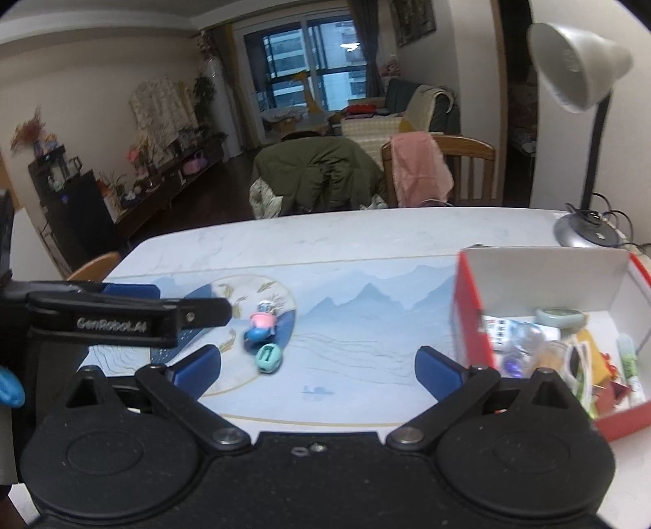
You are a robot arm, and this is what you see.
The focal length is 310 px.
<question>Suppose the toy at column 269, row 355 gets the label 'larger item' and the cloth at column 421, row 173 gets 'smaller item'. Is that labeling mistaken?</question>
<answer>yes</answer>
<question>If both sat the same distance from one lamp, which of the cloth at column 421, row 173 or the toy at column 269, row 355 would cast the larger shadow?</question>
<answer>the cloth</answer>
